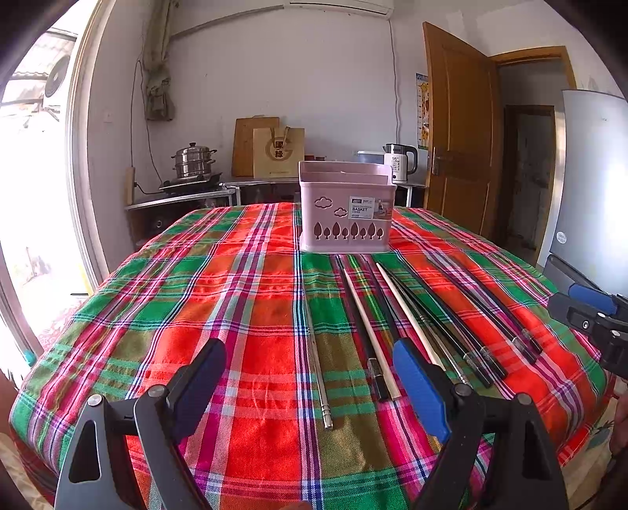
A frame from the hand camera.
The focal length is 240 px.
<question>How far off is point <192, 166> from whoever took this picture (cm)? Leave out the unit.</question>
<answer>122.1</answer>
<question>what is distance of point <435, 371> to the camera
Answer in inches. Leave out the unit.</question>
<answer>3.1</answer>
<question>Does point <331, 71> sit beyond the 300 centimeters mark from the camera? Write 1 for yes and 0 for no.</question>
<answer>0</answer>
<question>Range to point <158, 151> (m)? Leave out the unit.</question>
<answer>1.368</answer>
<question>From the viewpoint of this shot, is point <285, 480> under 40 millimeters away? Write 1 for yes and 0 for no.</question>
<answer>0</answer>
